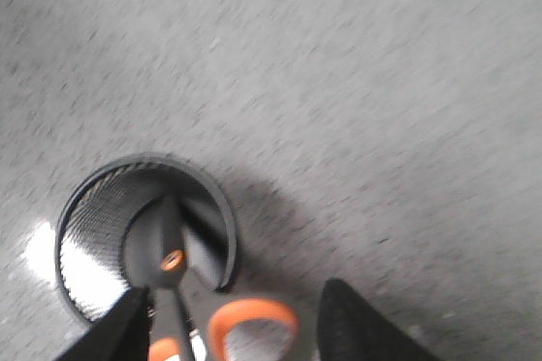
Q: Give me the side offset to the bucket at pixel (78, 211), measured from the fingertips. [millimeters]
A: Probably 78 millimeters left.
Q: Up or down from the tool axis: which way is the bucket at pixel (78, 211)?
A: You'd move down.
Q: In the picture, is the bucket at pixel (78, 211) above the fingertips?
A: Yes.
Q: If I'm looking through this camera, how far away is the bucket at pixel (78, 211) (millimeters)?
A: 238 millimeters or so.
